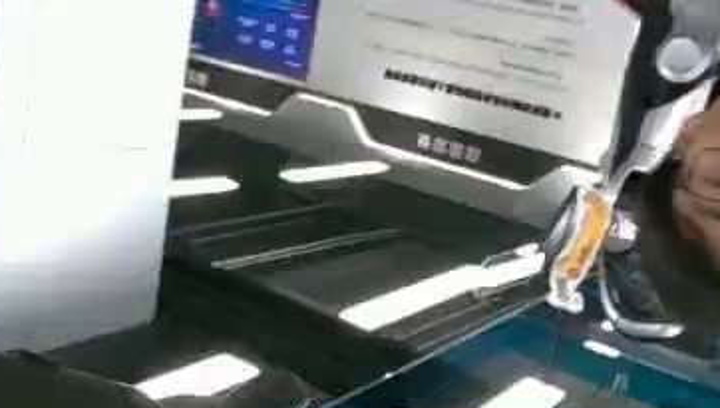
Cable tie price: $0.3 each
how far is the spot at pixel column 353, row 92 from the point near column 78, row 68 in real life
I need it in m. Roughly is fine. The distance is about 4.1 m.
How far does the camera sit from the spot at pixel column 353, row 92 in m? Roughly is fine. It's 7.3 m away.
Where along the depth axis is the spot at pixel column 384, row 150, counting from the camera in m? Roughly is fine. Its depth is about 7.0 m.
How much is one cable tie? $0.3
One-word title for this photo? Exhibit
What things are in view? display panels, glossy dark surfaces, white panel, metal and orange device
Say whether the point near column 78, row 68 sits closer to the lens than the spot at pixel column 267, row 82 does. Reply YES or NO. YES
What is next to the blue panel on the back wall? a white panel with dark text
